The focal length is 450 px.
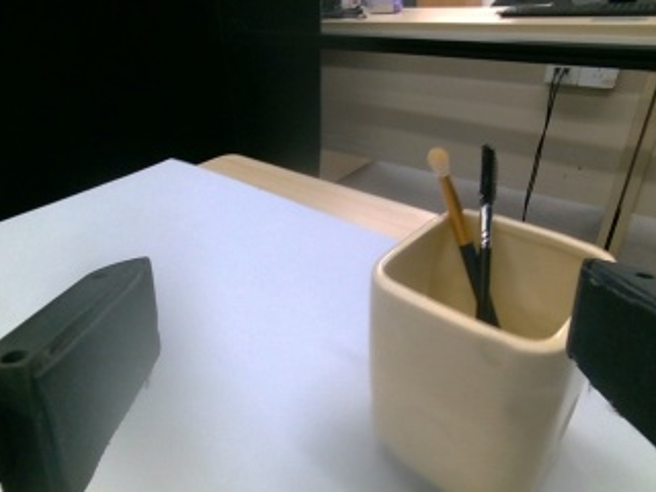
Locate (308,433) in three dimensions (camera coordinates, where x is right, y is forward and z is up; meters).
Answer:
(-0.011, 0.249, -0.105)

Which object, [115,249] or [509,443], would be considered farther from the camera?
[115,249]

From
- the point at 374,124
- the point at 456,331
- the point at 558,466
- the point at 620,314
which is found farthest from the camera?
the point at 374,124

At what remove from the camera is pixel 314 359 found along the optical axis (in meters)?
0.30

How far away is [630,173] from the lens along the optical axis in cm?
122.8

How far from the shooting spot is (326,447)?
0.24 meters

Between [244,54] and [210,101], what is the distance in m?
0.19

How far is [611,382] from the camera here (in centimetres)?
8.1

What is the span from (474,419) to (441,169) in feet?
0.37

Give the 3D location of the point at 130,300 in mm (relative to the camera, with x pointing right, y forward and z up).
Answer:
(-35, 78, -10)

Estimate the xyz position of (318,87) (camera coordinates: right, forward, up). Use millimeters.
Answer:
(-27, 1312, 469)

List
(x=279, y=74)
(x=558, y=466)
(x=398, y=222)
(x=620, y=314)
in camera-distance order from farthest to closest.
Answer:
(x=279, y=74) > (x=398, y=222) > (x=558, y=466) > (x=620, y=314)

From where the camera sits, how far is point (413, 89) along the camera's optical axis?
151.5cm

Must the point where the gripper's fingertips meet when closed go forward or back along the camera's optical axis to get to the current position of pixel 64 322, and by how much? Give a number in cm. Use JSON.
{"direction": "back", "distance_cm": 4.7}

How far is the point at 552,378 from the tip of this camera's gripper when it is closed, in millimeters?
91

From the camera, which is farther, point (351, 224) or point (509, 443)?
point (351, 224)

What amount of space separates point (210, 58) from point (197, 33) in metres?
0.08

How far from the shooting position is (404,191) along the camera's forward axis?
1955mm

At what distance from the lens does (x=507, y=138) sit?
1378 millimetres

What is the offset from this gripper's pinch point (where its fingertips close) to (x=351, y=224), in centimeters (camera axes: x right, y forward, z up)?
(1.6, 33.5, 2.8)

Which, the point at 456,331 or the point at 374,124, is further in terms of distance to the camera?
the point at 374,124

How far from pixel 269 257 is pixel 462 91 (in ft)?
4.00

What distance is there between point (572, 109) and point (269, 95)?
892 millimetres

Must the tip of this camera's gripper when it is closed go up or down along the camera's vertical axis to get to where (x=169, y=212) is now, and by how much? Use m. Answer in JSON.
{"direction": "up", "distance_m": 0.044}

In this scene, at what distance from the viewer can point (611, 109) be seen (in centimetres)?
118.4

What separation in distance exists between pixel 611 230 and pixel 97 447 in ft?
5.07

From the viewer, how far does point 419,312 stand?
16.9cm
